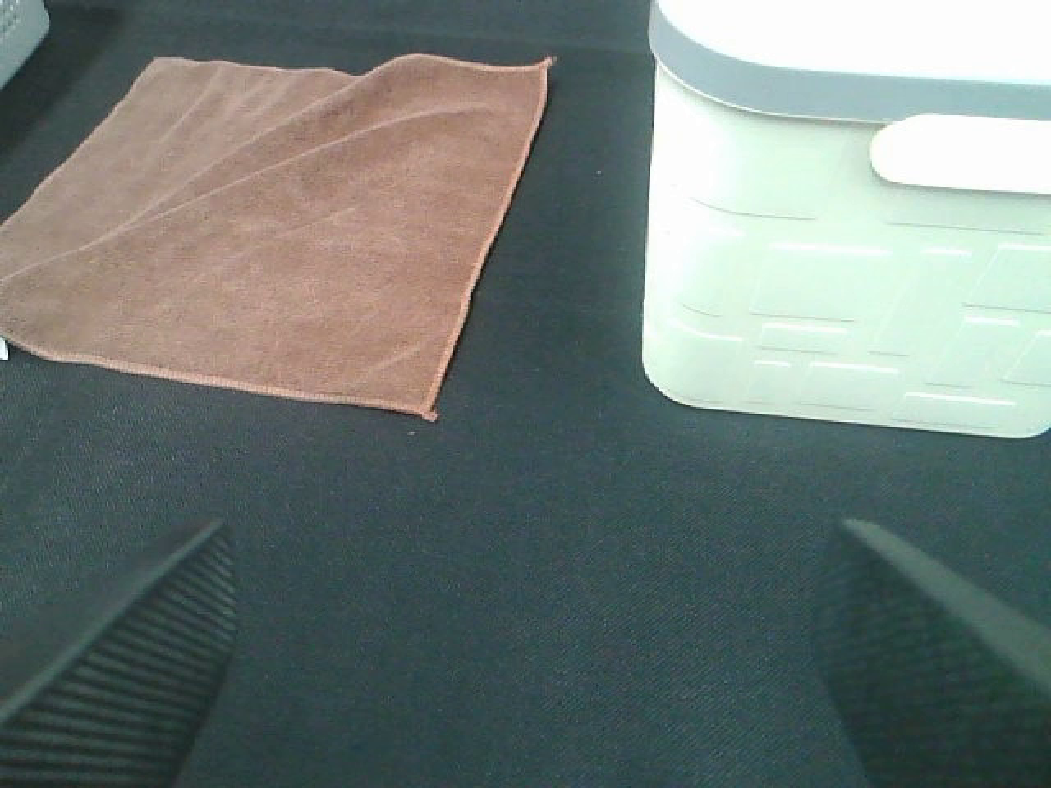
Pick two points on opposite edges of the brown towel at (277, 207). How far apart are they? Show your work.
Real span ~ 29.9 cm
Endpoints: (51, 175), (491, 239)
Apparent span = sqrt((491 - 51)**2 + (239 - 175)**2) = 445 px
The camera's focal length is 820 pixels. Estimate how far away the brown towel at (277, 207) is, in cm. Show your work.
Depth = focal length * real span / apparent span = 820 * 29.9 / 445 = 55.1 cm
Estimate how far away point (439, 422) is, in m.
0.432
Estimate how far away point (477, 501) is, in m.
0.403
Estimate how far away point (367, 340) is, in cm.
46.6
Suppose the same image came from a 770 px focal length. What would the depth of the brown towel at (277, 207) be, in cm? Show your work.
Depth = focal length * real span / apparent span = 770 * 29.9 / 445 = 51.7 cm
